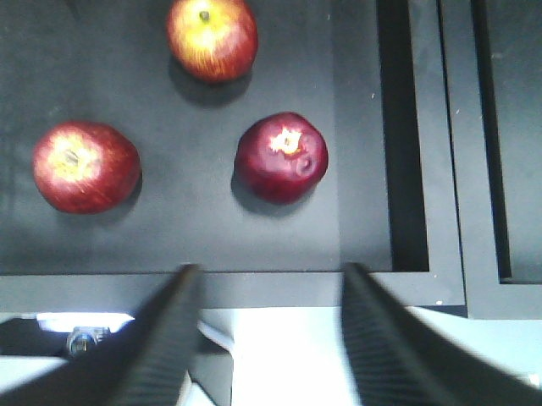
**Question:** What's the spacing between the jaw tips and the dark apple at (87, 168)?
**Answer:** About 221 millimeters straight-line.

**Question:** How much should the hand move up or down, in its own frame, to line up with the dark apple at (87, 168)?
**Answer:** You'd move 20 millimeters down.

